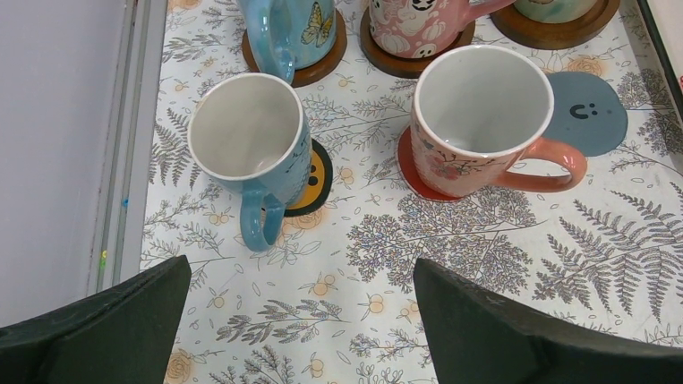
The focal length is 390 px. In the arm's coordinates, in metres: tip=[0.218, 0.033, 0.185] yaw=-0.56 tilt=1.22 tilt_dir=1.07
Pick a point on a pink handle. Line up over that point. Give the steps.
Pink handle: pixel (552, 151)
Spot straight below the gripper: (339, 313)
Gap right in the picture ≈ 0.143 m
Gap up in the picture ≈ 0.088 m
Picture right, in the arm's axes = (cos(yaw), sin(yaw)) = (cos(-0.56), sin(-0.56)) = (0.847, -0.531)
Picture up, in the arm's axes = (-sin(yaw), cos(yaw)) = (0.531, 0.847)
Move = gap right * picture right + gap up * picture up = 0.143 * (0.847, -0.531) + 0.088 * (0.531, 0.847) = (0.168, -0.001) m
Goal = tip + move = (0.218, 0.033) + (0.168, -0.001) = (0.386, 0.032) m
Length of the move = sqrt(0.168^2 + (-0.001)^2) = 0.168 m
Lined up before moving (within 0.02 m)? 0.168 >= 0.02, so no
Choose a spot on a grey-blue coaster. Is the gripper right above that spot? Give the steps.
Grey-blue coaster: pixel (589, 121)
Spot straight below the gripper: (339, 313)
Gap right in the picture ≈ 0.218 m
Gap up in the picture ≈ 0.155 m
Picture right, in the arm's axes = (cos(yaw), sin(yaw)) = (cos(-0.56), sin(-0.56)) = (0.847, -0.531)
Picture up, in the arm's axes = (-sin(yaw), cos(yaw)) = (0.531, 0.847)
Move = gap right * picture right + gap up * picture up = 0.218 * (0.847, -0.531) + 0.155 * (0.531, 0.847) = (0.267, 0.016) m
Goal = tip + move = (0.218, 0.033) + (0.267, 0.016) = (0.485, 0.049) m
Length of the move = sqrt(0.267^2 + 0.016^2) = 0.267 m
Lined up (within 0.02 m)? 0.267 >= 0.02, so no
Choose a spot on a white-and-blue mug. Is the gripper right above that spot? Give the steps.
White-and-blue mug: pixel (249, 138)
Spot straight below the gripper: (339, 313)
Gap right in the picture ≈ -0.070 m
Gap up in the picture ≈ 0.144 m
Picture right, in the arm's axes = (cos(yaw), sin(yaw)) = (cos(-0.56), sin(-0.56)) = (0.847, -0.531)
Picture up, in the arm's axes = (-sin(yaw), cos(yaw)) = (0.531, 0.847)
Move = gap right * picture right + gap up * picture up = -0.070 * (0.847, -0.531) + 0.144 * (0.531, 0.847) = (0.017, 0.159) m
Goal = tip + move = (0.218, 0.033) + (0.017, 0.159) = (0.235, 0.192) m
Length of the move = sqrt(0.017^2 + 0.159^2) = 0.160 m
Lined up (within 0.02 m)? 0.160 >= 0.02, so no
